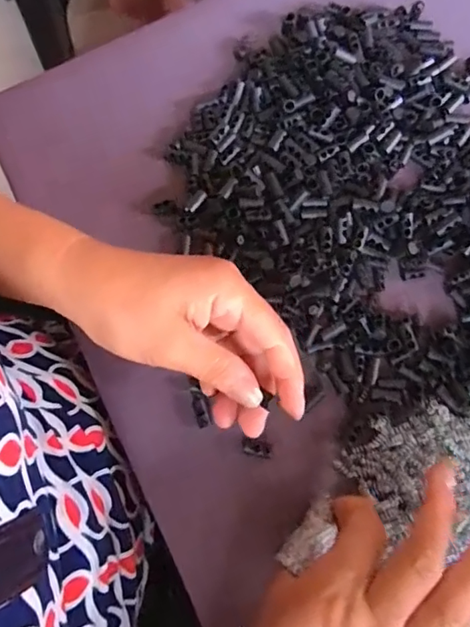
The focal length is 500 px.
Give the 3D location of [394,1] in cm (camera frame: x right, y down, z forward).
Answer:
(13.2, -25.9, 38.3)

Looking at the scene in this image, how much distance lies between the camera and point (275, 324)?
0.26 metres

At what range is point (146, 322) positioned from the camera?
24.2 centimetres

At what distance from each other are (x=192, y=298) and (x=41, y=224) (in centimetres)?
9.7

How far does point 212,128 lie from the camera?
0.35m

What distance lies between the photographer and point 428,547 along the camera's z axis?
0.25m

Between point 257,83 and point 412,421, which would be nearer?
point 412,421

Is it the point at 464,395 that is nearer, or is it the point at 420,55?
the point at 464,395

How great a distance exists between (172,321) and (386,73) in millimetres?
255

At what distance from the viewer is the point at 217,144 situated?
350 millimetres

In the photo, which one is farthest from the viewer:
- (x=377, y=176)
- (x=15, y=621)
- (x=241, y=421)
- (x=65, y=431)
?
(x=377, y=176)

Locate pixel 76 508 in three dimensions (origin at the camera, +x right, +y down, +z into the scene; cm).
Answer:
(-9.1, 10.9, 30.0)

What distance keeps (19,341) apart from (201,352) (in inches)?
6.40

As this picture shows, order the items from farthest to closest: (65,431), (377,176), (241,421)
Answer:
(377,176) → (65,431) → (241,421)

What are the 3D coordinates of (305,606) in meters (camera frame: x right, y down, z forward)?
(0.034, 0.138, 0.258)

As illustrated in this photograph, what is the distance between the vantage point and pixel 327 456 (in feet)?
1.08

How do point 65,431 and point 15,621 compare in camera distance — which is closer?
point 15,621

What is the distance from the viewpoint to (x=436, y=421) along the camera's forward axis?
0.32 metres

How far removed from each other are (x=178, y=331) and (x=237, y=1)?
28.9 cm

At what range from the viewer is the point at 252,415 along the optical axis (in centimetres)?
28.2

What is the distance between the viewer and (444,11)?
36.6 centimetres

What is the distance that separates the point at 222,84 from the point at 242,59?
25 mm
